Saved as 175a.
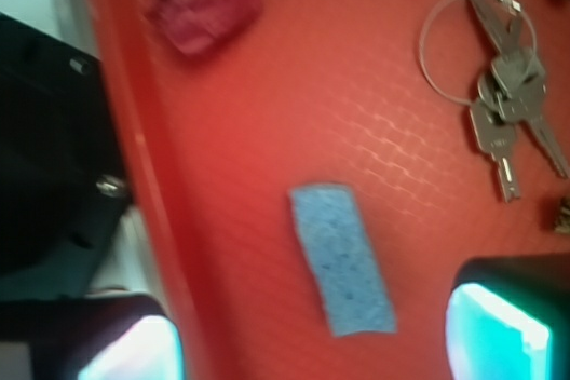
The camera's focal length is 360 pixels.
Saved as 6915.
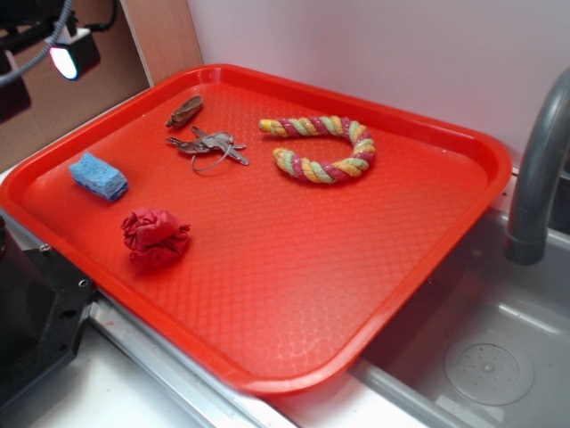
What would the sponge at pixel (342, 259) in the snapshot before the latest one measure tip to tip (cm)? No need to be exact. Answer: 7 centimetres
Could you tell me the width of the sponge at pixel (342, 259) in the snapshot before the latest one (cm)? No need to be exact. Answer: 3 centimetres
